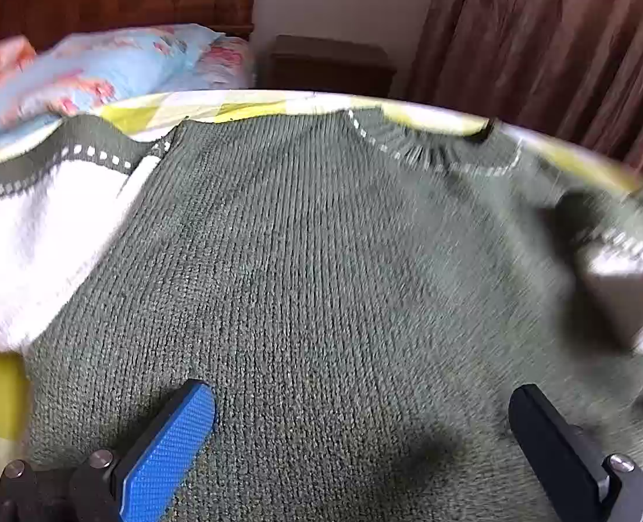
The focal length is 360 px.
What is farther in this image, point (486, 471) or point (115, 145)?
point (115, 145)

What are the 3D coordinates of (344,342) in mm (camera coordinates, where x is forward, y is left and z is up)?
(134, -8, -31)

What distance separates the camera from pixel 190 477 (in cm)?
9.2

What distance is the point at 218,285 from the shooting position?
0.472 feet

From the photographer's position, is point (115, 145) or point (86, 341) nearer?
point (86, 341)

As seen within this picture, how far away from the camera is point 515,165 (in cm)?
25.5

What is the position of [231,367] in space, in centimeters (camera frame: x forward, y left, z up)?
(12.1, 3.2, -3.7)

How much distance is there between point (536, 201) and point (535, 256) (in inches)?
2.67

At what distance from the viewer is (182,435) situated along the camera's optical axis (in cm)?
8.9

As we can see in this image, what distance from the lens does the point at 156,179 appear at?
0.609 ft

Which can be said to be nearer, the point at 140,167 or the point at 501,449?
the point at 501,449

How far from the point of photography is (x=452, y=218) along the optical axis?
19.6cm

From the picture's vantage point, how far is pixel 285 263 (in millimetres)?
157

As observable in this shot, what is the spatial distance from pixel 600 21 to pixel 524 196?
0.592m

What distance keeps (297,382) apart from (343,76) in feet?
4.342

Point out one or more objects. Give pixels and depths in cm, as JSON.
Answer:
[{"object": "small nightstand", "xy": [329, 65], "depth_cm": 119.2}, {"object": "green sweater", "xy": [346, 281], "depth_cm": 15.4}, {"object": "patterned reddish curtain", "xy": [602, 19], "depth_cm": 40.4}, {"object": "ribbed collar", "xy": [428, 147], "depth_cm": 24.9}]

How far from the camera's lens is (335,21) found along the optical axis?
1.335 m

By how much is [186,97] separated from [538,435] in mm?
361
